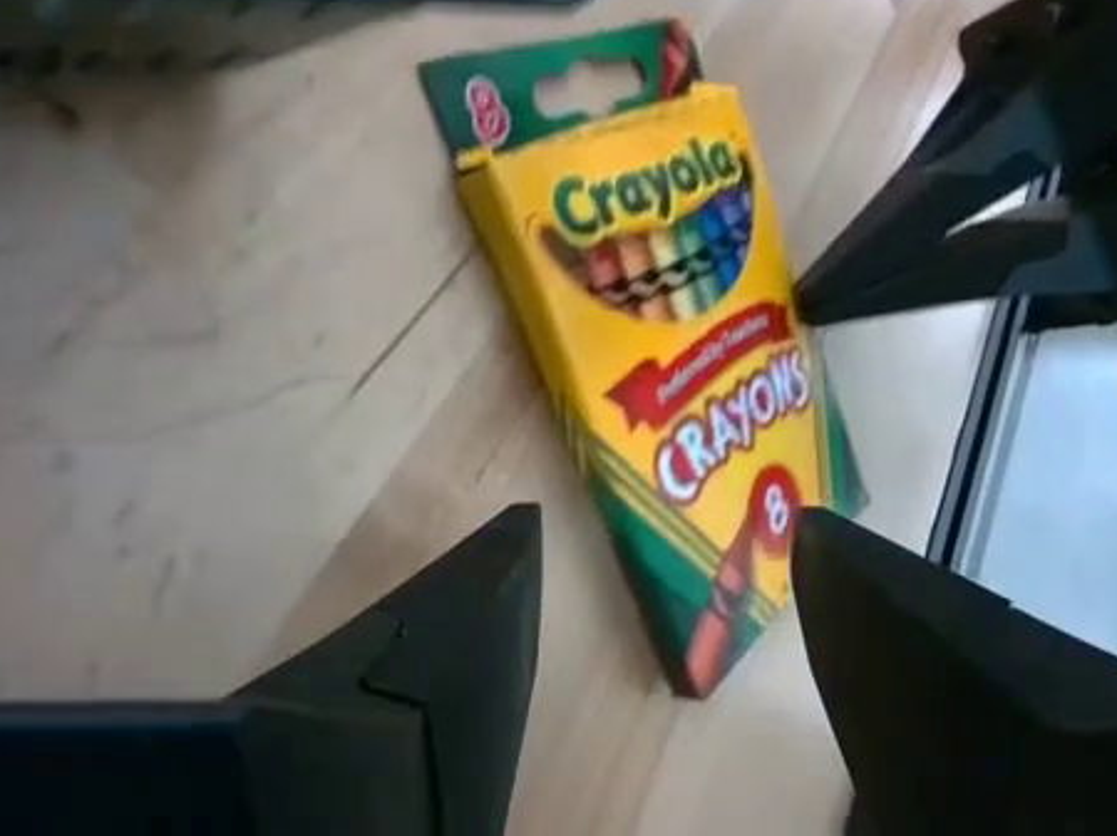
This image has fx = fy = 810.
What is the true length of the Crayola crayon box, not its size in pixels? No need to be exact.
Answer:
4 inches
